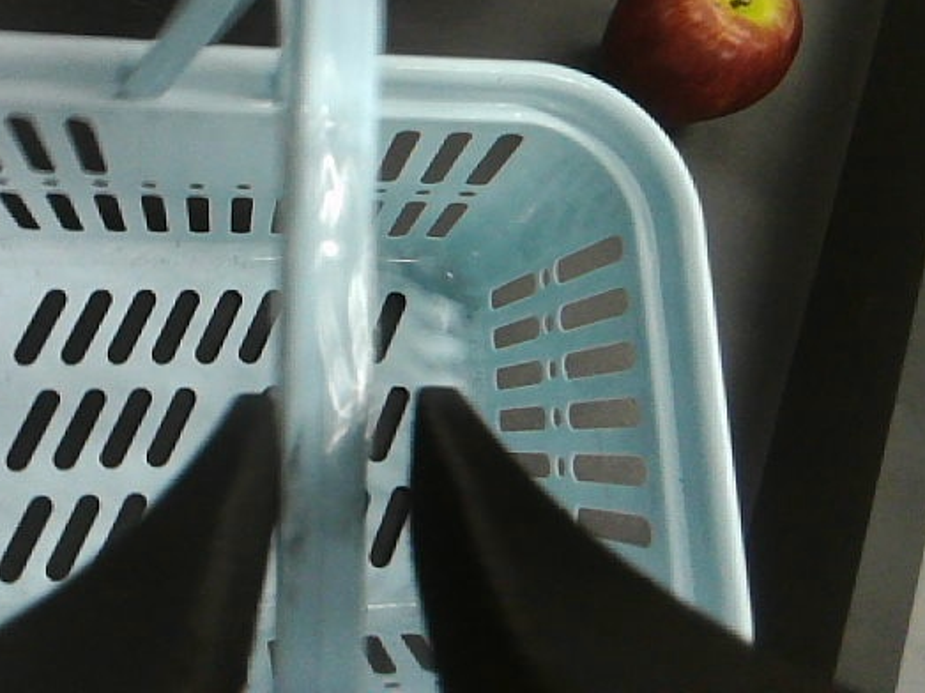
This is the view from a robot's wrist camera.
Question: If the dark apple were slid straight up to the top edge of the photo, would it still be in the left half?
Answer: No.

Question: If the camera swivels sideways, in which direction, right or left, is the basket located at (55, 225) lost before it is ever centred?
Answer: Right.

